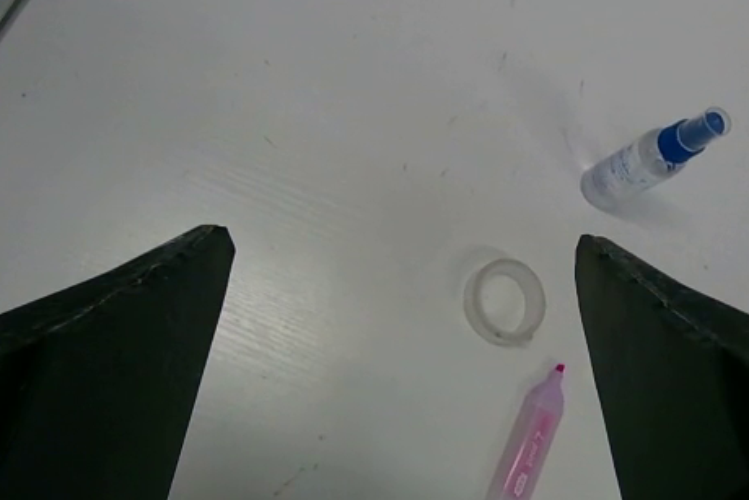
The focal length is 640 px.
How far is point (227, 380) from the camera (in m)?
0.363
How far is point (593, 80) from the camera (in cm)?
49.0
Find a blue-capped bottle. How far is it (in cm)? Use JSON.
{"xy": [645, 160], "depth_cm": 38.5}
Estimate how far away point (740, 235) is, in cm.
48.0
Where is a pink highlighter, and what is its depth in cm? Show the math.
Pixel: (523, 469)
Edge pixels: (508, 438), (548, 453)
Apparent span = sqrt((548 - 508)^2 + (453 - 438)^2) = 43 px
Physical span ≈ 2.7 cm
Distance from the camera = focal length * physical span / apparent span = 640 * 2.7 / 43 = 40.2 cm
